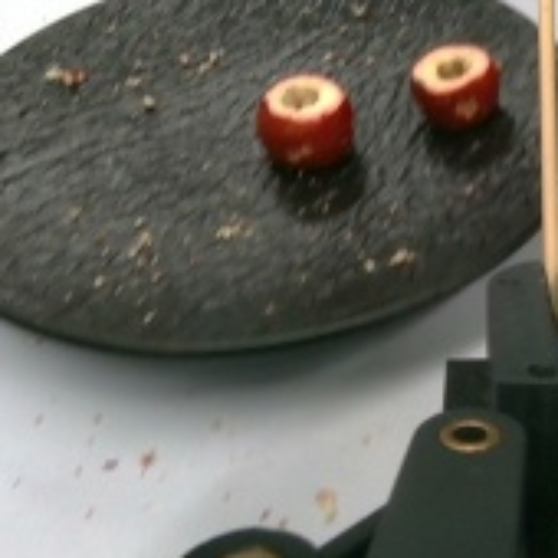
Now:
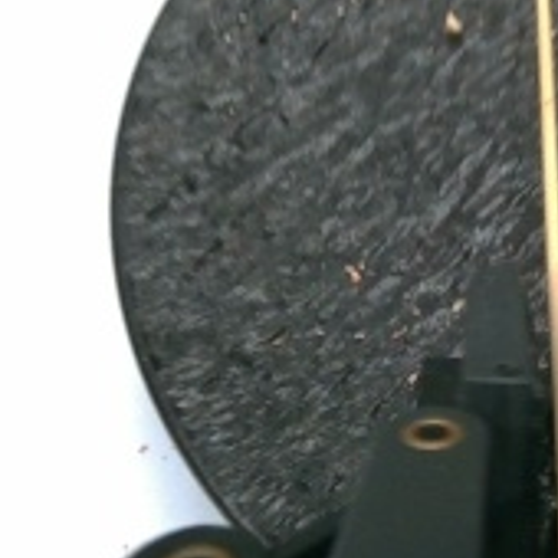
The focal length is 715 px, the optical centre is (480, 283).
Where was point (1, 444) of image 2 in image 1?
out of view
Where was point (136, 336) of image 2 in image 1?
out of view
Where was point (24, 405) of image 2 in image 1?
out of view
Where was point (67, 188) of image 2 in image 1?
out of view
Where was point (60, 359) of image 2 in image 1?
out of view
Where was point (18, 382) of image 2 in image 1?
out of view
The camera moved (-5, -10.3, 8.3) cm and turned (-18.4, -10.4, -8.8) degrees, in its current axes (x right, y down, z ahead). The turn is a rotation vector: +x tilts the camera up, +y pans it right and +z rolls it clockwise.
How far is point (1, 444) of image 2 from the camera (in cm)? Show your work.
Same point in image 1: out of view, so can't triangulate
Depth: about 13.0 cm
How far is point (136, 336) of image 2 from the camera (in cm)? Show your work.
Same point in image 1: out of view, so can't triangulate
Depth: about 11.2 cm
